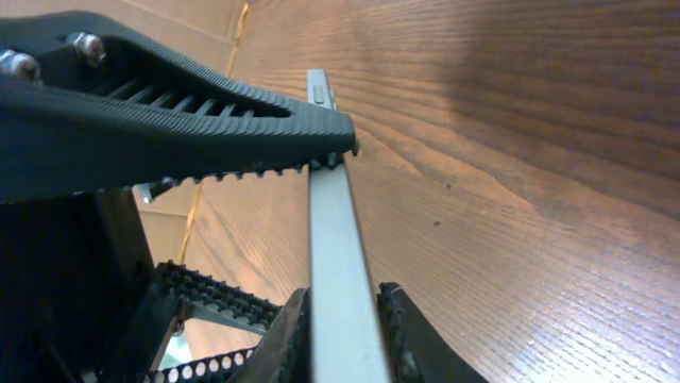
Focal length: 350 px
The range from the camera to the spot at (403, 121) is 27.8 cm.
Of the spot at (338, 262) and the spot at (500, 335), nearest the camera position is the spot at (338, 262).
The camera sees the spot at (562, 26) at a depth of 18.8 cm.
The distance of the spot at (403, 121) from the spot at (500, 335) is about 16.6 cm.
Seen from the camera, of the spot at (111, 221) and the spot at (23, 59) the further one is the spot at (111, 221).
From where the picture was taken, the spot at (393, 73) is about 29.6 cm away.
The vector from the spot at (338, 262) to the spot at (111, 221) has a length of 7.9 cm.
